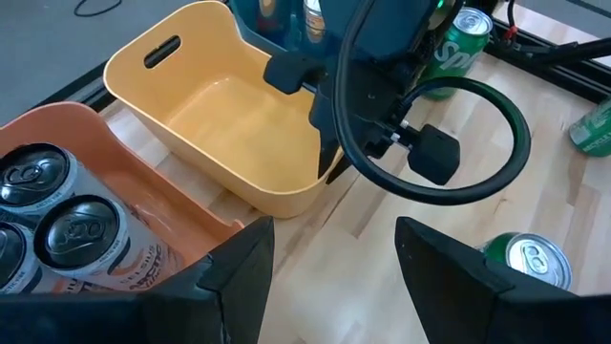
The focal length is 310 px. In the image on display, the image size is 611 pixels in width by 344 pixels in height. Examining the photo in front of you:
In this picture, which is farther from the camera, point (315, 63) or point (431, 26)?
point (315, 63)

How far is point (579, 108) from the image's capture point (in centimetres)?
50.7

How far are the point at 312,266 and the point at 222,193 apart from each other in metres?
0.147

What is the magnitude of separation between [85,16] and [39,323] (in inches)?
90.77

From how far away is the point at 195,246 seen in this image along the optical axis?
1.184 feet

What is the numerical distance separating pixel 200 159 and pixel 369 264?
22.7 cm

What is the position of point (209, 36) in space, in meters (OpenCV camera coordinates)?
(-0.135, -0.189, 0.422)

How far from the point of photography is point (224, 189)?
0.403 metres

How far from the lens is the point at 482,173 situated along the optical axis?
0.437 metres

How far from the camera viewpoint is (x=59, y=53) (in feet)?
5.264

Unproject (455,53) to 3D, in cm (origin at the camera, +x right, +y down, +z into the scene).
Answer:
(19.8, -16.3, 41.1)

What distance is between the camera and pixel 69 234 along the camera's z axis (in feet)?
0.686

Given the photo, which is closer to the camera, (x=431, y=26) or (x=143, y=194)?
(x=431, y=26)

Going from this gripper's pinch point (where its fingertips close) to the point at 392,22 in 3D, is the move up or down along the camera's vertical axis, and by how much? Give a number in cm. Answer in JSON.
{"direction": "up", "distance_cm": 10.2}

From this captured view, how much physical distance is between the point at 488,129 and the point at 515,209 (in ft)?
0.434

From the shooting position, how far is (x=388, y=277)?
362 mm

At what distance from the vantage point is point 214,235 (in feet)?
1.159

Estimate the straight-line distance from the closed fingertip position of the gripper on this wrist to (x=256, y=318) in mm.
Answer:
41

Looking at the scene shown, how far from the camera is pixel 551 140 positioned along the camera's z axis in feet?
1.546

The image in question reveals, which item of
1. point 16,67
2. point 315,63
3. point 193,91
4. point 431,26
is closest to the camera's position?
point 431,26

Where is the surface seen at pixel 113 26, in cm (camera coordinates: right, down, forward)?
(-110.2, -83.8, 172.6)

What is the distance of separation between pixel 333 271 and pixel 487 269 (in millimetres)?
309

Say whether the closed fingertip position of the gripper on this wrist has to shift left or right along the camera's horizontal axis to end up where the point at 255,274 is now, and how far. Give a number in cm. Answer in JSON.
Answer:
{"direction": "left", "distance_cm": 2.4}

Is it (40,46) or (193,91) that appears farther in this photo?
(40,46)

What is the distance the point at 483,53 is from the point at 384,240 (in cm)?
41.4

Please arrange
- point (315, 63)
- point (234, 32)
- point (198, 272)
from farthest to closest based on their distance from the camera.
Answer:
point (234, 32), point (315, 63), point (198, 272)

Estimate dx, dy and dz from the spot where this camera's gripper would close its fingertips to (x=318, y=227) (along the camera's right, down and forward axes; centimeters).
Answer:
(0.3, 4.7, 27.6)
